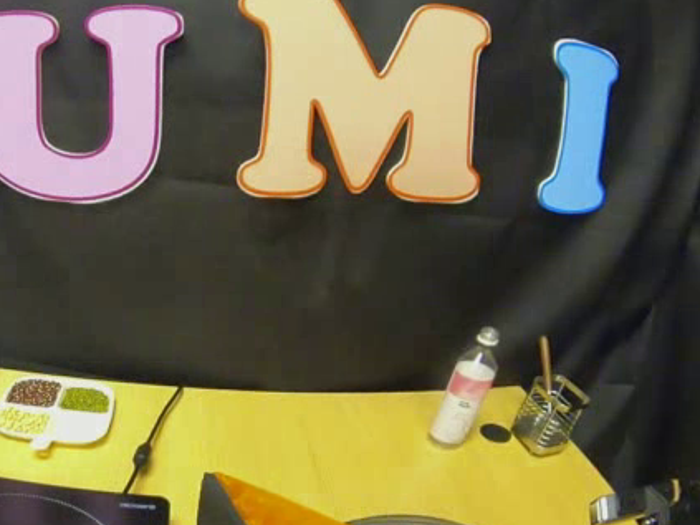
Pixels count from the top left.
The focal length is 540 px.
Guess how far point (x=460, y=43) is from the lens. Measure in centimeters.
~66.0 cm.

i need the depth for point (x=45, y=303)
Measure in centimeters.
~60.3 cm.

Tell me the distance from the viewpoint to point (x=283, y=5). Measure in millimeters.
~580 mm.

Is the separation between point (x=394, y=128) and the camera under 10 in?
No.

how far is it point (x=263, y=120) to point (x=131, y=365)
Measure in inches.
~16.0 in.

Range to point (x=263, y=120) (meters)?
~0.615 m.

